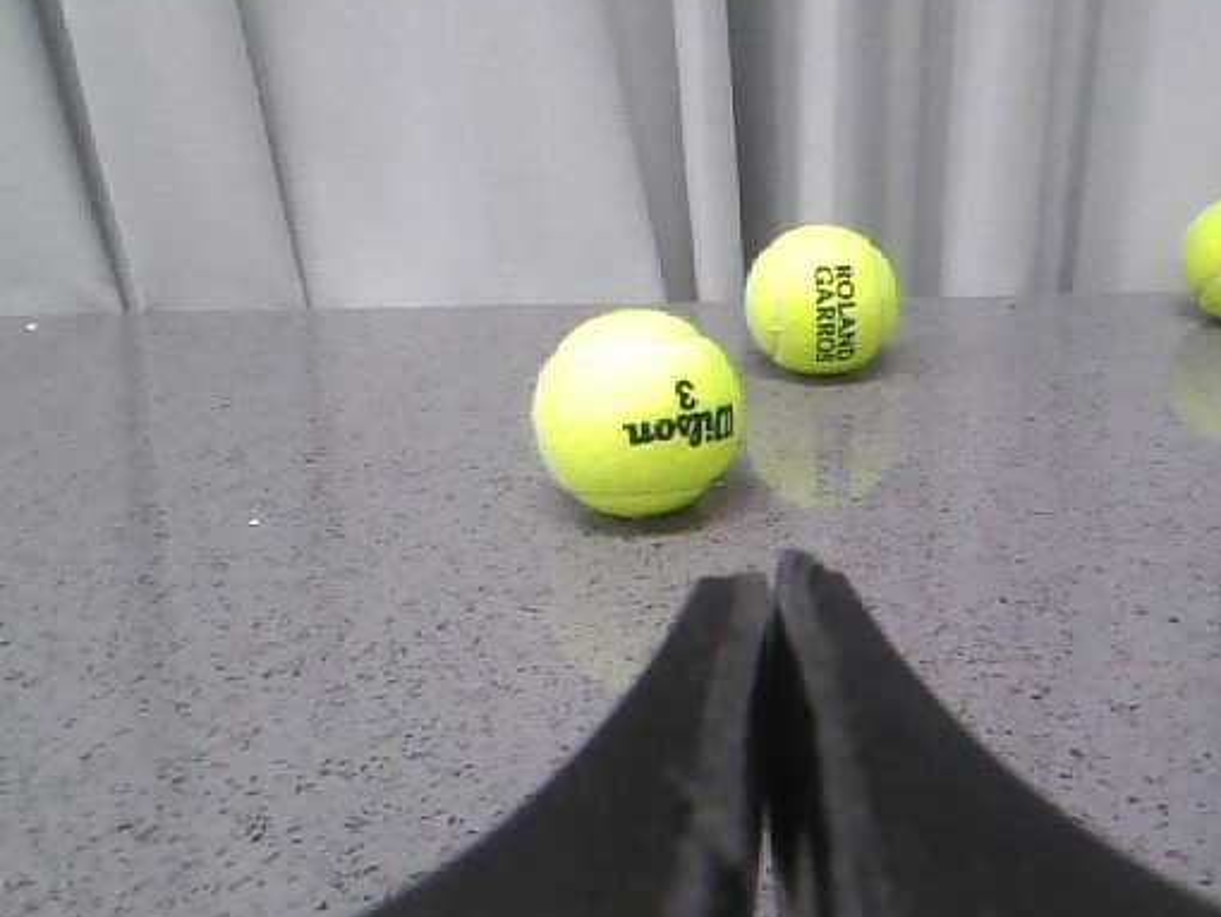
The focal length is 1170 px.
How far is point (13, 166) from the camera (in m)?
0.612
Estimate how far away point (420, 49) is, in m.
0.605
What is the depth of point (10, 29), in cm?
58.8
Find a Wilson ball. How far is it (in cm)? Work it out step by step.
Location: (640, 413)
Edges: (562, 488), (713, 337)
Size in the image = √((713 - 562)² + (488 - 337)²) = 214 px
Actual size ≈ 6.8 cm
Distance = focal length · actual size / size in the image = 1170 · 6.8 / 214 = 37.2 cm
